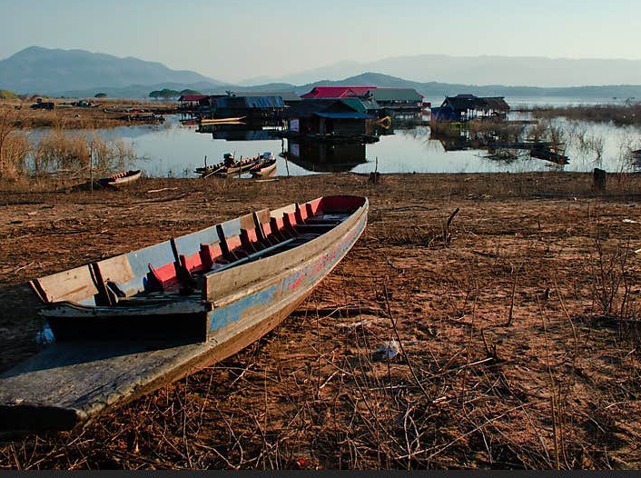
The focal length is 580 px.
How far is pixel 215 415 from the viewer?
4352 mm

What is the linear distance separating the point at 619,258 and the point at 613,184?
8.60 meters

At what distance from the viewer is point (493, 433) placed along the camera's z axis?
4071mm

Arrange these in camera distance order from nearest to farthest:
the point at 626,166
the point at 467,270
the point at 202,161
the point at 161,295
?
the point at 161,295, the point at 467,270, the point at 626,166, the point at 202,161

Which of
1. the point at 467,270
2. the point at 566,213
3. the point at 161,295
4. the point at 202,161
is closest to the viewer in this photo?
the point at 161,295

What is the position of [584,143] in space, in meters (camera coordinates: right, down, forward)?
(14.15, -5.14, 31.23)

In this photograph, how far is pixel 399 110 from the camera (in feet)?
237

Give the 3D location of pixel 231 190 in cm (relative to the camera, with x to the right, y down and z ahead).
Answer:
(-263, -143, 1692)

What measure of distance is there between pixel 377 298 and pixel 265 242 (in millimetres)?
2007

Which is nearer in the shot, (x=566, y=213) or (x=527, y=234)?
(x=527, y=234)

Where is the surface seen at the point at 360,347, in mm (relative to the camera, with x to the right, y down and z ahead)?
(384, 1034, 5525)

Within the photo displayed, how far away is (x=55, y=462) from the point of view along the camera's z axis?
12.4ft

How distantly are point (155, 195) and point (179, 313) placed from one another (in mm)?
12120

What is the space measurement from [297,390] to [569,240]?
21.9 ft

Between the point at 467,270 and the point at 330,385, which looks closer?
the point at 330,385

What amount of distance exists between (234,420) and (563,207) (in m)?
10.7

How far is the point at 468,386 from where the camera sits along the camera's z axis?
15.5 ft

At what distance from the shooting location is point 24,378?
3.92 metres

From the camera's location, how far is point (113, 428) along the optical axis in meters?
4.13

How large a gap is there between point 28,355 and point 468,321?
438 cm

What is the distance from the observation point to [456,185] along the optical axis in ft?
56.2

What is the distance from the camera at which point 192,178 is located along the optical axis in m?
20.3

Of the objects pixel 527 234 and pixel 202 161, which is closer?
pixel 527 234
